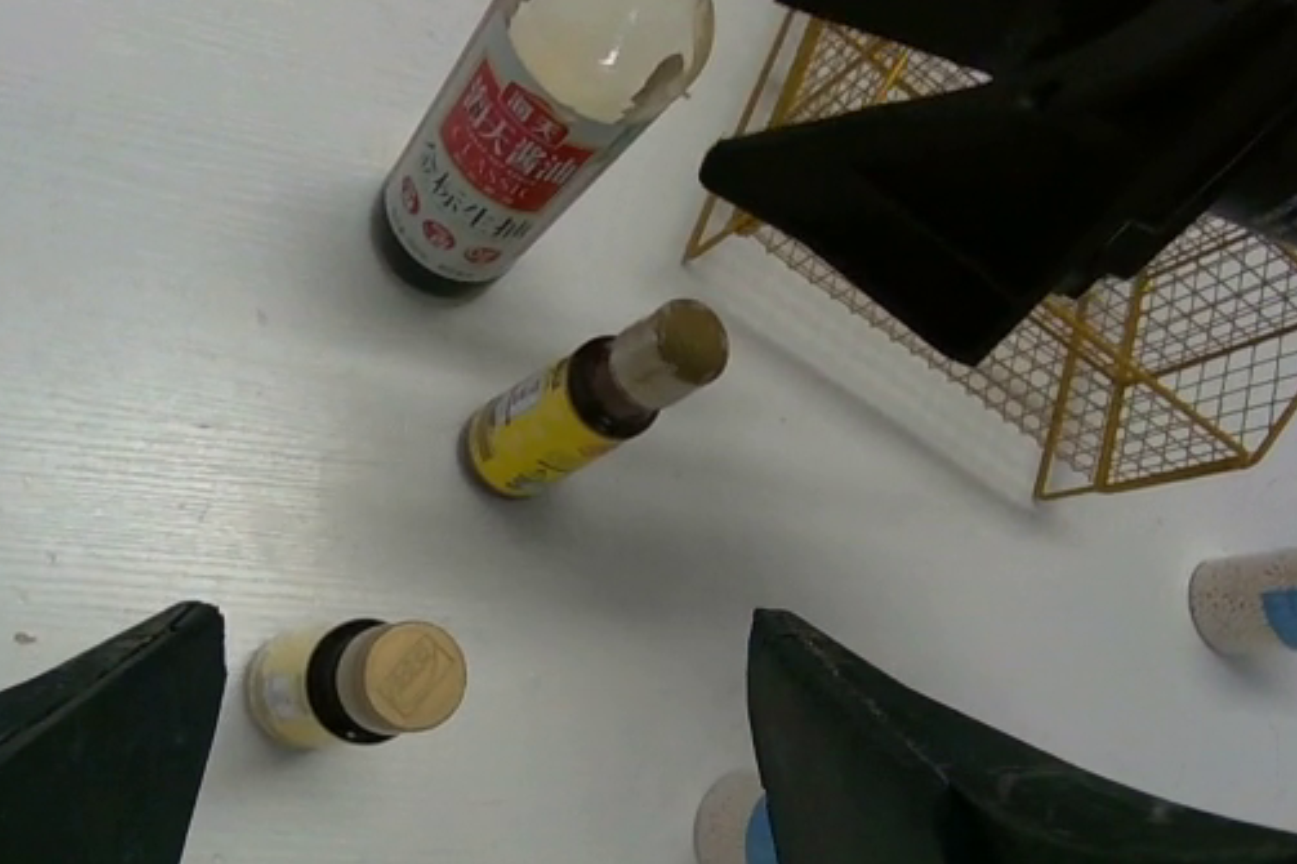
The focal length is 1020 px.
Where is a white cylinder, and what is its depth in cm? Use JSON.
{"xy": [1277, 599], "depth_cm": 56.2}
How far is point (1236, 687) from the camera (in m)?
0.608
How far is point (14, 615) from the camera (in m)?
0.358
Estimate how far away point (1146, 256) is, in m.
0.230
